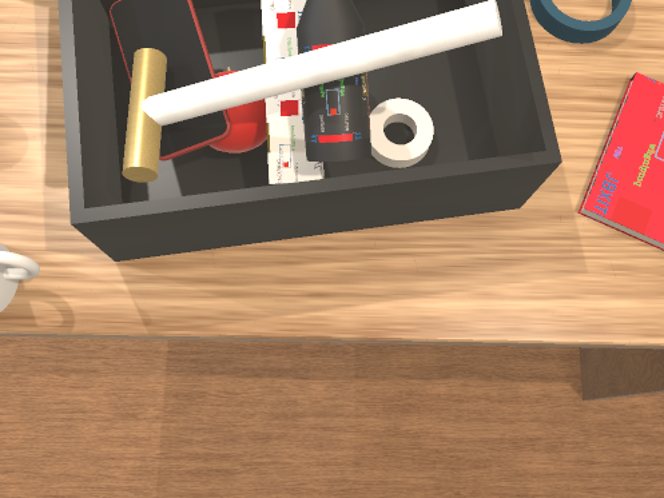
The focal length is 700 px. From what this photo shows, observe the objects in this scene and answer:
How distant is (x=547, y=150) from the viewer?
552mm

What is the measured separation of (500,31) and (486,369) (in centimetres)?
109.0

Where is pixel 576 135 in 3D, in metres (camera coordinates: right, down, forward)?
(0.241, -0.112, 0.687)

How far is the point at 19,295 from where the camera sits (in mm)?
636

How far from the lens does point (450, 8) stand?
0.716m

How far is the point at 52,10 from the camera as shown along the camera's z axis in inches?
27.90

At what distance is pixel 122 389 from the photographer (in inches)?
56.55

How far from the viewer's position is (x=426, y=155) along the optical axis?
675mm

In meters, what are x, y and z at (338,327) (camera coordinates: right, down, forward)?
(0.006, 0.071, 0.634)

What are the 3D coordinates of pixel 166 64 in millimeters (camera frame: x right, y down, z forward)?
(-138, -154, 592)

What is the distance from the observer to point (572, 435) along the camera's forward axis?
1.430 m

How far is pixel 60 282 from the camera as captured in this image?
64.0cm

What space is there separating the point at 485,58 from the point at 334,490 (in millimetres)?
989

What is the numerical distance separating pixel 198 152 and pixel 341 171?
136 mm

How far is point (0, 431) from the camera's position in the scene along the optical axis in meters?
1.411
